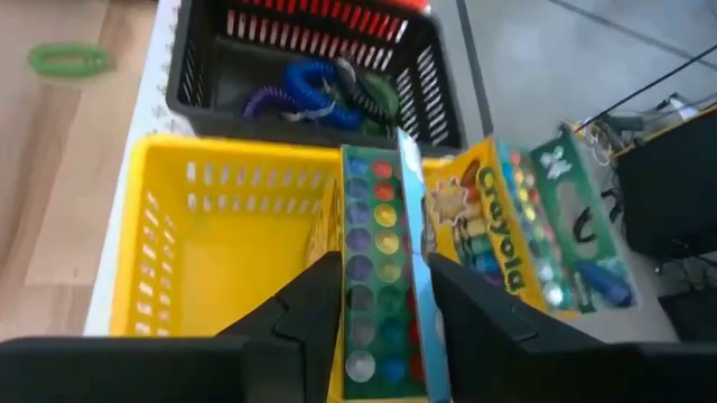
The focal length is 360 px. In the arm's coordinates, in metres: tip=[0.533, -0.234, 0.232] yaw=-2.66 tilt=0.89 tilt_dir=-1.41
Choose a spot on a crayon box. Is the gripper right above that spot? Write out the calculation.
Crayon box: at (484, 230)
Where the gripper would land: (390, 264)
Gap right in the image ≈ 0.040 m
Gap up in the image ≈ 0.019 m
Image right, in the arm's axes = (cos(yaw), sin(yaw)) = (cos(-2.66), sin(-2.66)) = (-0.886, -0.463)
Image up, in the arm's axes = (-sin(yaw), cos(yaw)) = (0.463, -0.886)
Move = gap right * image right + gap up * image up = 0.040 * (-0.886, -0.463) + 0.019 * (0.463, -0.886) = (-0.027, -0.035) m
Target = tip + move = (0.533, -0.234) + (-0.027, -0.035) = (0.506, -0.269) m
Distance to move = sqrt((-0.027)^2 + (-0.035)^2) = 0.044 m
Lined up (within 0.02 m)? 0.044 >= 0.02, so no
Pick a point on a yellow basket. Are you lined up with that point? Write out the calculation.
Yellow basket: at (213, 242)
Where the gripper would land: (390, 264)
Gap right in the image ≈ -0.053 m
Gap up in the image ≈ 0.032 m
Image right, in the arm's axes = (cos(yaw), sin(yaw)) = (cos(-2.66), sin(-2.66)) = (-0.886, -0.463)
Image up, in the arm's axes = (-sin(yaw), cos(yaw)) = (0.463, -0.886)
Move = gap right * image right + gap up * image up = -0.053 * (-0.886, -0.463) + 0.032 * (0.463, -0.886) = (0.062, -0.004) m
Target = tip + move = (0.533, -0.234) + (0.062, -0.004) = (0.595, -0.238) m
Distance to move = sqrt(0.062^2 + (-0.004)^2) = 0.062 m
Lined up (within 0.02 m)? 0.062 >= 0.02, so no
